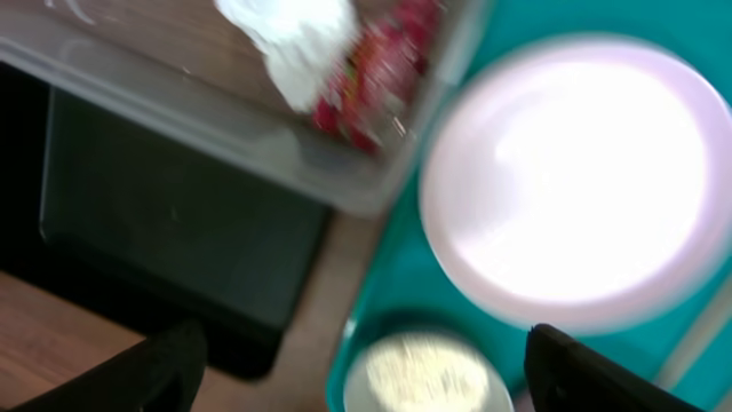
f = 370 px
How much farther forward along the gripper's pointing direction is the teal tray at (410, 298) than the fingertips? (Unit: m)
0.168 m
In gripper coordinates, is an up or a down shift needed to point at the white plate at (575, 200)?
Down
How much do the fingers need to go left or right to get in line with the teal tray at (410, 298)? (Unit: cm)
3.5 cm to the right
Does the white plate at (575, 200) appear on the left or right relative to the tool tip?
Right
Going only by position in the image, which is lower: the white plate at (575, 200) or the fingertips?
The fingertips
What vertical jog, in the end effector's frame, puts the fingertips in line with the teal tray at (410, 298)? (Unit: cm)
12.7 cm down
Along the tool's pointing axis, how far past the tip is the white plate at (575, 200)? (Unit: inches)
6.4 in
